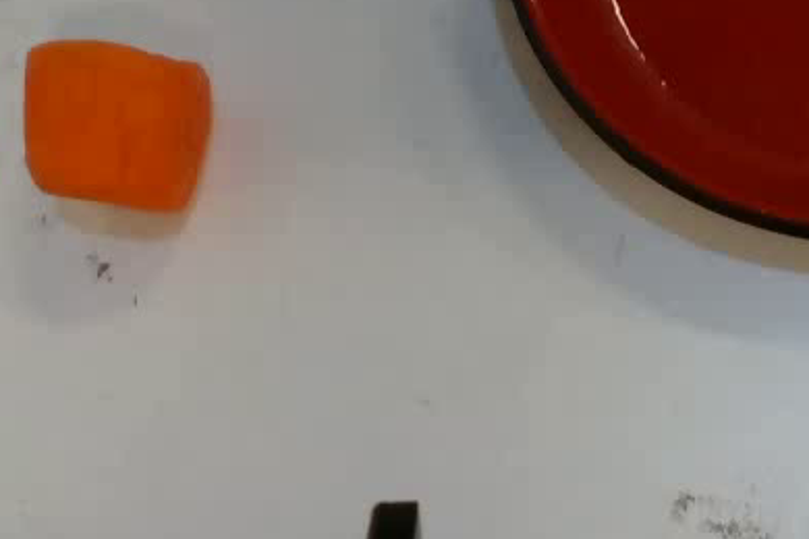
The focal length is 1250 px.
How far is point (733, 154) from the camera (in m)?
0.399
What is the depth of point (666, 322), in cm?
40.8
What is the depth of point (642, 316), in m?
0.410
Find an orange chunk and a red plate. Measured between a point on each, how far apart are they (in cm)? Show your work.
Orange chunk: at (117, 123), depth: about 40.3 cm
Red plate: at (795, 7), depth: about 41.1 cm
Difference in the image plane: about 22.2 cm
Depth difference = 41.1 - 40.3 = 0.8 cm
Total distance = sqrt(difference in the image plane^2 + depth difference^2) = sqrt(22.2^2 + 0.8^2) = 22.2 cm
